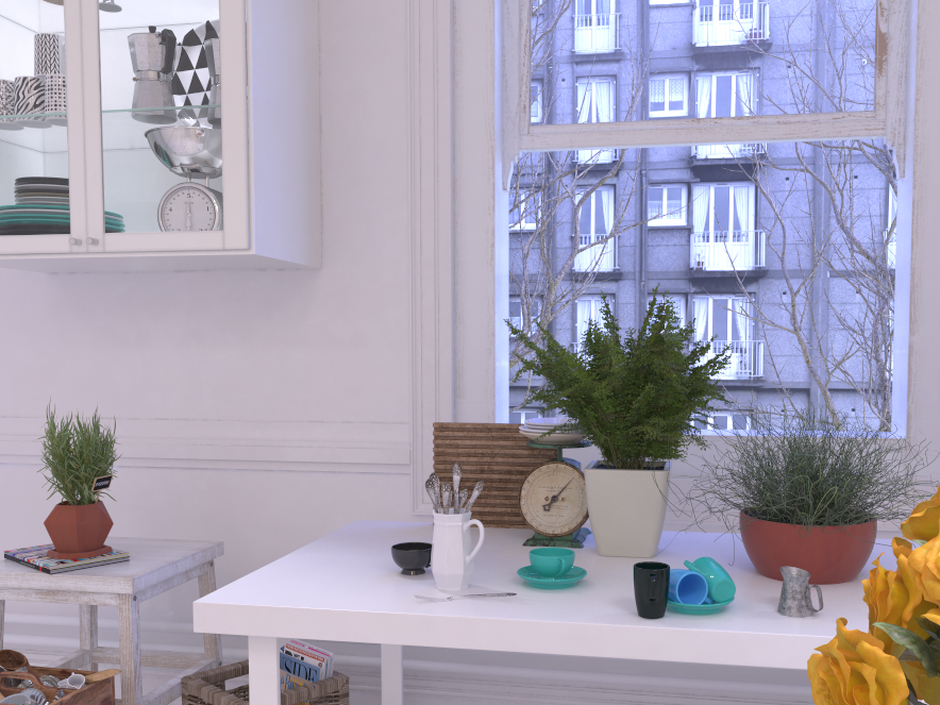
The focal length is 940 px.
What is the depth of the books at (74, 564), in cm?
218.7
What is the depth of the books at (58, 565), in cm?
218.7
